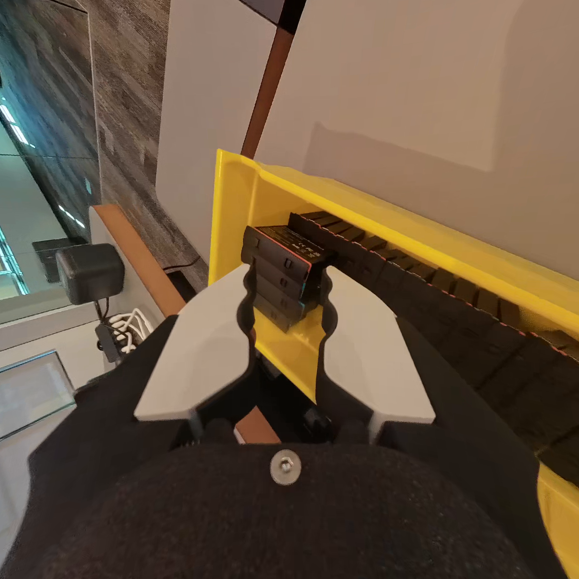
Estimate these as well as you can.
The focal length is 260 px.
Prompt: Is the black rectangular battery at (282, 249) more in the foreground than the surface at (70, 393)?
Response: yes

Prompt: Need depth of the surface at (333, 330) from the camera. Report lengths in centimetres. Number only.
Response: 9.3

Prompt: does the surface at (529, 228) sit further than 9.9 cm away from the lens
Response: yes

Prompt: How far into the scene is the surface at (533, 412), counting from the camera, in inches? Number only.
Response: 5.2

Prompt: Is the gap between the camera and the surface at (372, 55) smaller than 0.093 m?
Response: no

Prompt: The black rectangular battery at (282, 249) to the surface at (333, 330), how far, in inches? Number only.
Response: 3.1

